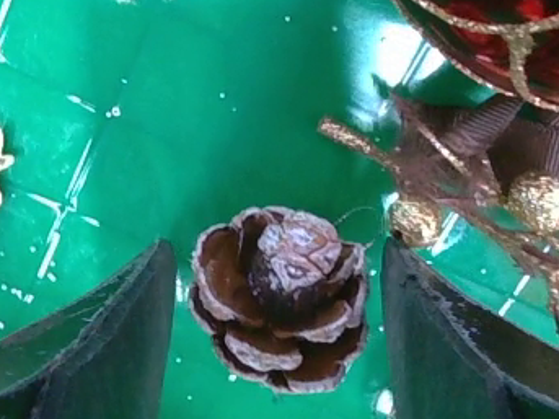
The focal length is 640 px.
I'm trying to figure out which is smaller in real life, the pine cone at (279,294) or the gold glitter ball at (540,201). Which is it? gold glitter ball
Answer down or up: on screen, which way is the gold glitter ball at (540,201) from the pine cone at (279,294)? up
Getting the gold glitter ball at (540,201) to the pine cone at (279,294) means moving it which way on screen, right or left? left
